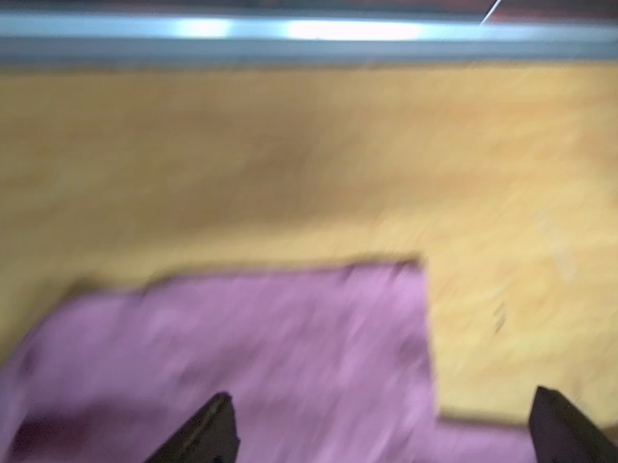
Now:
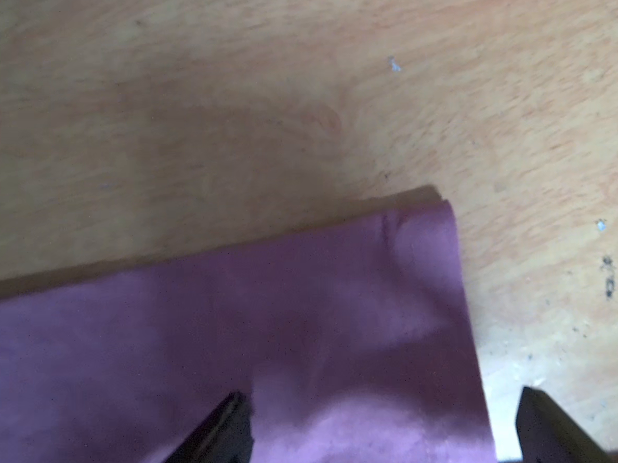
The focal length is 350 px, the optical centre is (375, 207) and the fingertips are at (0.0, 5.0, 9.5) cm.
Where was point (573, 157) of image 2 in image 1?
[483, 254]
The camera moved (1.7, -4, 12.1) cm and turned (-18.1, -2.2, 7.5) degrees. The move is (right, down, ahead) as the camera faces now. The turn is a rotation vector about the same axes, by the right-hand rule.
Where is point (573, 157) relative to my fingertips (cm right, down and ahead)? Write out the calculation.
In image 1: (483, 254)
Lens distortion: small
Corrected for the turn = (483, 254) rotated by (18.1, 2.2, -7.5) degrees = (498, 127)
Disparity in x = 498 - 573 = -75 px
Pixels from centre = 498 - 375 = 123 px
Depth = (focal length × move right - pixels from centre × move ahead) / disparity = (350 × 1.7 - 123 × 12.1) / (-75) = (595 - 1488.3) / (-75) = -893.3 / (-75) = 11.9 cm
Right of the camera = (x - centre x) × depth / focal length = (573 - 375) × 11.9 / 350 = 6.7 cm
Down from the camera = (y - centre y) × depth / focal length = (157 - 207) × 11.9 / 350 = -1.7 cm
From the fingertips = (right, down, depth) - fingertips = (6.7, -1.7, 11.9) - (0.0, 5.0, 9.5) = (6.7, -6.7, 2.4) cm
Between the fingers? no
